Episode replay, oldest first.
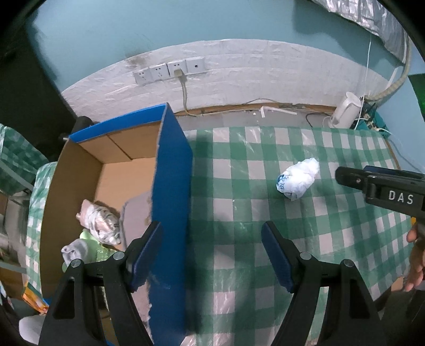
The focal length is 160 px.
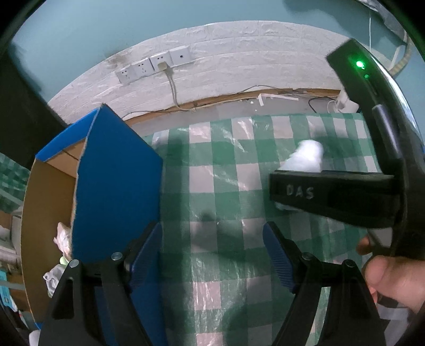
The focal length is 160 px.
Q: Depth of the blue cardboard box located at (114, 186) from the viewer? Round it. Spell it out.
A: eleven centimetres
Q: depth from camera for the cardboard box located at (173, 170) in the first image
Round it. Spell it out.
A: eighteen centimetres
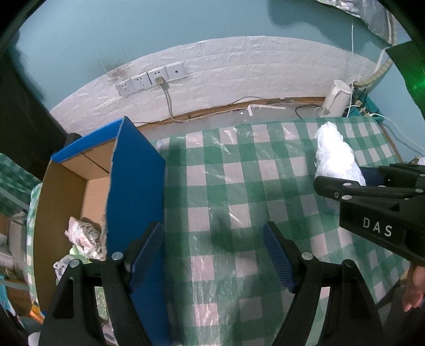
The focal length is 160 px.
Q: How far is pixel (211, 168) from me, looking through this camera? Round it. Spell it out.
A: twenty-six centimetres
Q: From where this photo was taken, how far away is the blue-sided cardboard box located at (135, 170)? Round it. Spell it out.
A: seventeen centimetres
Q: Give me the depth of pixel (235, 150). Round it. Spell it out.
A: twenty-seven centimetres
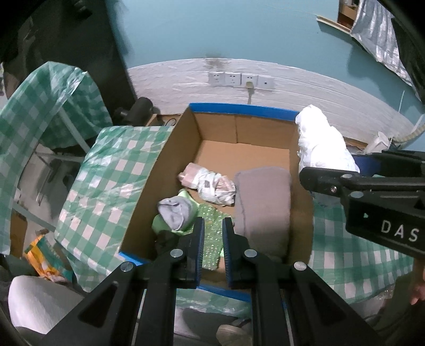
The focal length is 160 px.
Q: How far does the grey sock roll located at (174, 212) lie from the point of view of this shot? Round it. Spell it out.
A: twenty-five centimetres
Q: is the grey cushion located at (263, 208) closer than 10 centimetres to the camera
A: nope
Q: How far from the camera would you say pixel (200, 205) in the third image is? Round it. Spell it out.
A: twenty-three centimetres
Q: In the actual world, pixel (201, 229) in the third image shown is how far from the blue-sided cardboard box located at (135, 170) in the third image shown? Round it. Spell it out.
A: twelve centimetres
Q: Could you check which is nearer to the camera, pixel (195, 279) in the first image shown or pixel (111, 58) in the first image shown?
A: pixel (195, 279) in the first image shown
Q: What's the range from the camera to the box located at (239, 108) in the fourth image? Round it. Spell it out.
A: twenty-nine centimetres
